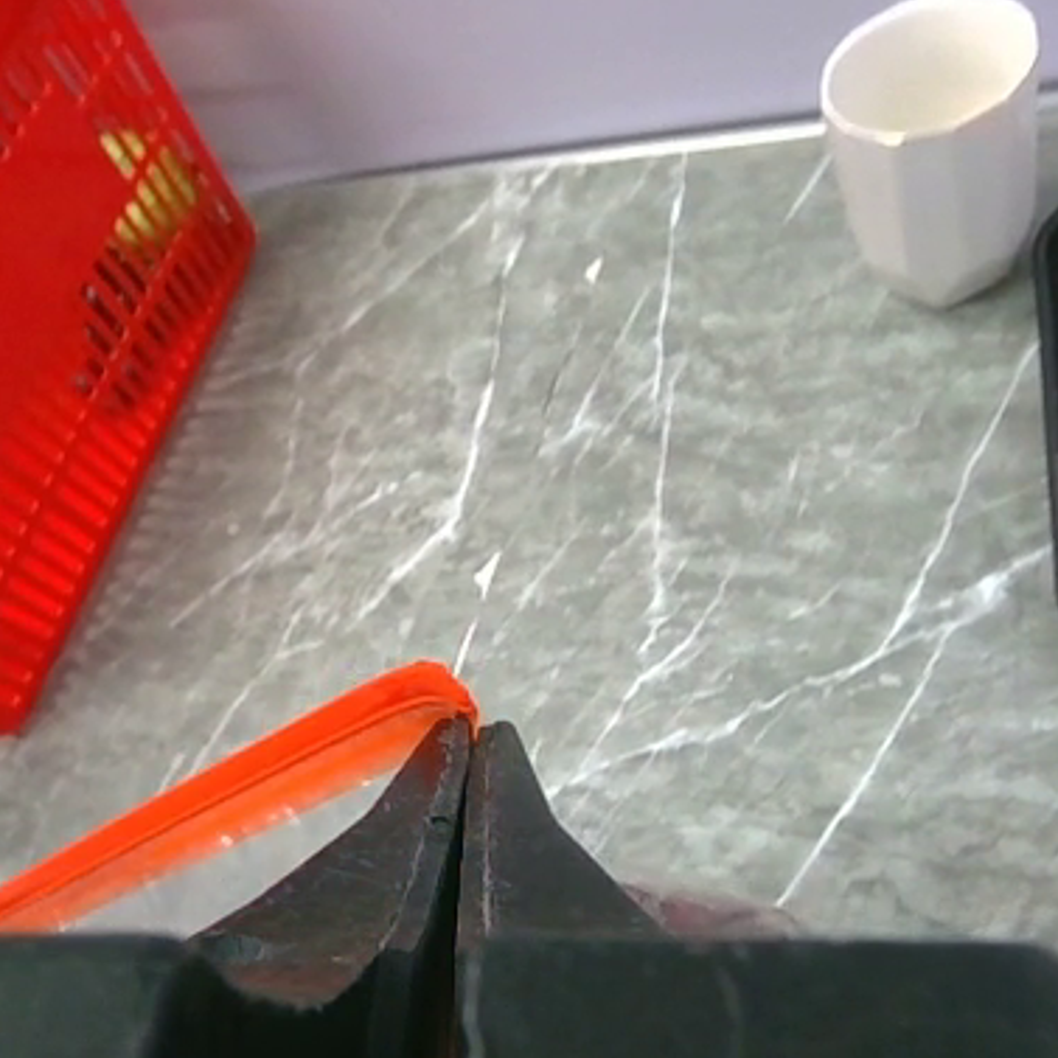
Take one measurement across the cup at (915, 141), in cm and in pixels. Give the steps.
Physical span: about 8.2 cm
Edge pixels: (829, 141), (1036, 141)
Span in the image = 1036 - 829 = 207 px
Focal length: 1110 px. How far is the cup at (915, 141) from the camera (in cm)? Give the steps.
Depth = focal length * physical span / span in the image = 1110 * 8.2 / 207 = 44.0 cm
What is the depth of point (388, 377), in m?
0.650
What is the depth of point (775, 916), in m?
0.422
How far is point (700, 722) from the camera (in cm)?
47.1
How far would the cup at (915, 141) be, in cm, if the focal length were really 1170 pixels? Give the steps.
Depth = focal length * physical span / span in the image = 1170 * 8.2 / 207 = 46.3 cm
